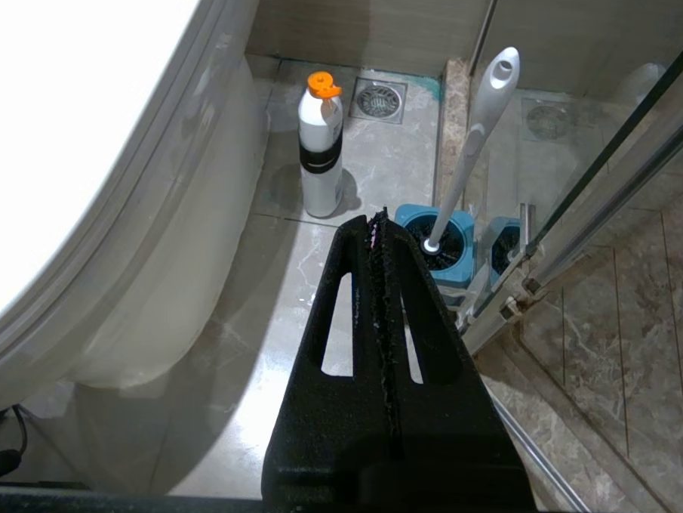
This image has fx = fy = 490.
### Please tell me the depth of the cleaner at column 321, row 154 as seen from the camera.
64.9 cm

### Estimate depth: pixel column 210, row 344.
70.8 cm

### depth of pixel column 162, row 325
62.7 cm

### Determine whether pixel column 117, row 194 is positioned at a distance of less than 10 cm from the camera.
no

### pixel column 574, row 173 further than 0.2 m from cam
yes

